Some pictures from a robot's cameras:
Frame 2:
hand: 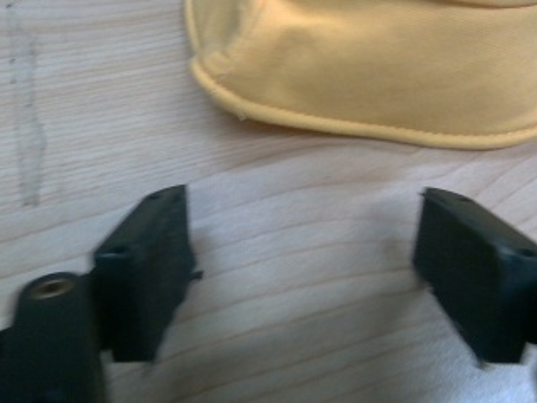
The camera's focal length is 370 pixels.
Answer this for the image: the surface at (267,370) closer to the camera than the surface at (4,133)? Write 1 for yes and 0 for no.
1
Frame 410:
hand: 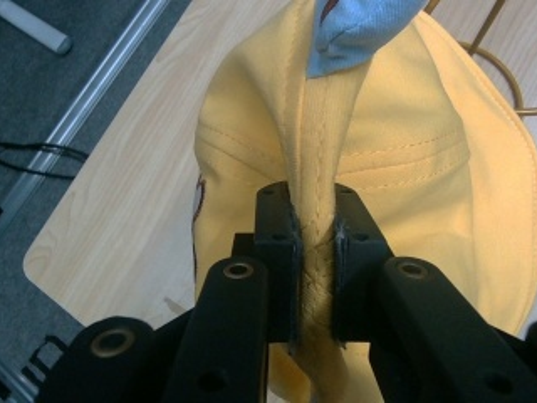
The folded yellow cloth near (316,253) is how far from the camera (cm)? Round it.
Around 9 centimetres
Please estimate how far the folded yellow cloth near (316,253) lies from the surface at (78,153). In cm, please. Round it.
Around 129 centimetres
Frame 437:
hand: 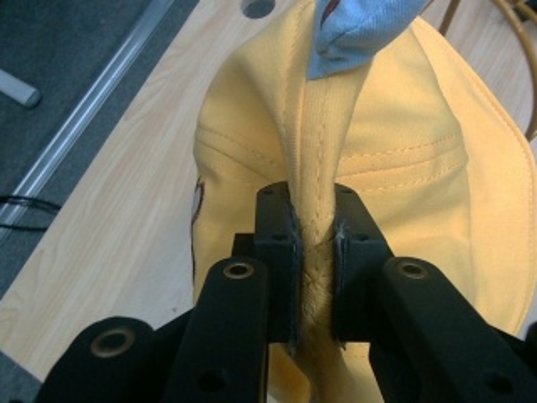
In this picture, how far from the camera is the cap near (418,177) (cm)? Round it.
Around 16 centimetres
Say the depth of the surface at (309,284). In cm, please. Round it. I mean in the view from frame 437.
Around 9 centimetres
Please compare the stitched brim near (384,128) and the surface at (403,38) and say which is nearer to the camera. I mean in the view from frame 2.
The surface at (403,38)
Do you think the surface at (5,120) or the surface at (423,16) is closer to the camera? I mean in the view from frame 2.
The surface at (423,16)
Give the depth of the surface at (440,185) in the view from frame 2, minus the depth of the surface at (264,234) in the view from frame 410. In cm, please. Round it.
3 centimetres
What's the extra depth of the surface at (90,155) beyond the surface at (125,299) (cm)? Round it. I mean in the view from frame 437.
Around 78 centimetres
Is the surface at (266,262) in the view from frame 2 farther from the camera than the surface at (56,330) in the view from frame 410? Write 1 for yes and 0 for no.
0
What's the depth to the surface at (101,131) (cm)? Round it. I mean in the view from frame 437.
Around 123 centimetres
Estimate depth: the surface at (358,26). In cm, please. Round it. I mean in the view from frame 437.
Around 8 centimetres
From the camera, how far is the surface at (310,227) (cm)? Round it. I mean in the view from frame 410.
Around 9 centimetres
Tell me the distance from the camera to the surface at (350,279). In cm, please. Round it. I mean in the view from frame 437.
Around 8 centimetres
